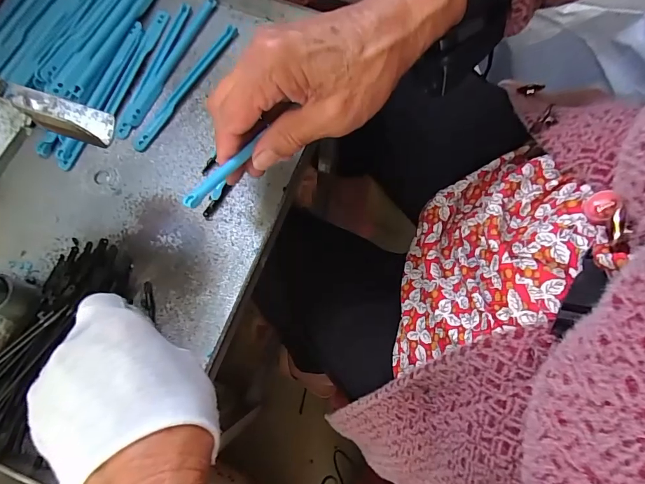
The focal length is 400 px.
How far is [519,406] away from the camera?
240 millimetres

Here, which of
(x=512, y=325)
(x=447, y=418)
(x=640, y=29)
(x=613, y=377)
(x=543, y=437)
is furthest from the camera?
(x=640, y=29)

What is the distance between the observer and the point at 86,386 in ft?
0.59

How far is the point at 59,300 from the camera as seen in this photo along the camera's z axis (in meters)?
0.27

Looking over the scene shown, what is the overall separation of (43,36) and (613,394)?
17.83 inches

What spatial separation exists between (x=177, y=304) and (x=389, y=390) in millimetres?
187

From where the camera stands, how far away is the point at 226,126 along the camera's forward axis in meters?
0.24

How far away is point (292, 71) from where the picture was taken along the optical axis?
0.22 m

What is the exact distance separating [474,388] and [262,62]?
0.24 m

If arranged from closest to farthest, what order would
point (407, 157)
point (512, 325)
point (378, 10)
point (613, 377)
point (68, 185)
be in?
1. point (613, 377)
2. point (378, 10)
3. point (512, 325)
4. point (68, 185)
5. point (407, 157)

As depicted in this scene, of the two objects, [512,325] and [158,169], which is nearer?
[512,325]

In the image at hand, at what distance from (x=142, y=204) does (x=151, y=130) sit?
0.07 m

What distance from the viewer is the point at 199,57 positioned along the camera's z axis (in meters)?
0.36

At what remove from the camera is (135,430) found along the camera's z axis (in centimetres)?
16.9

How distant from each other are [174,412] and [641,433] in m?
0.18

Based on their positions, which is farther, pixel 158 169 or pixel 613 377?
pixel 158 169

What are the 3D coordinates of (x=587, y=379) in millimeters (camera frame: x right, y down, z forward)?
(107, 56, 163)

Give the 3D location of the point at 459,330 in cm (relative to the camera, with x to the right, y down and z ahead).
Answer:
(9.9, 6.5, 29.0)

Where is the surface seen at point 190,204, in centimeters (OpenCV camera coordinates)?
(-8.2, -2.3, 24.3)

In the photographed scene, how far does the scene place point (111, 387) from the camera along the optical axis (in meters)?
0.18

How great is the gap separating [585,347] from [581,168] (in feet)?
0.49

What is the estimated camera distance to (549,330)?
24.1 centimetres

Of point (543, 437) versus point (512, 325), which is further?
point (512, 325)
